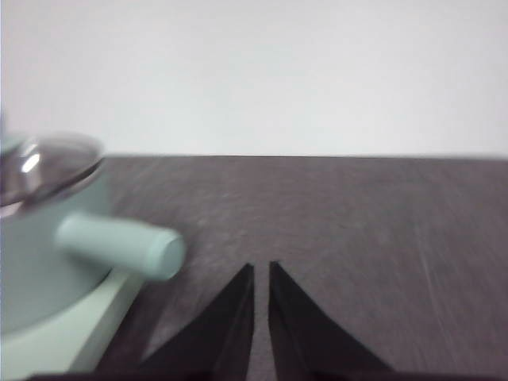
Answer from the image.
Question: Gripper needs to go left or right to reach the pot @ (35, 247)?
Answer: Left.

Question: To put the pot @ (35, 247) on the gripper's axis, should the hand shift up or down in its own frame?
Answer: The gripper should go down.

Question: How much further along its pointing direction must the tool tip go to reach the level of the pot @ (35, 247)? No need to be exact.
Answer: 0.10 meters or so.

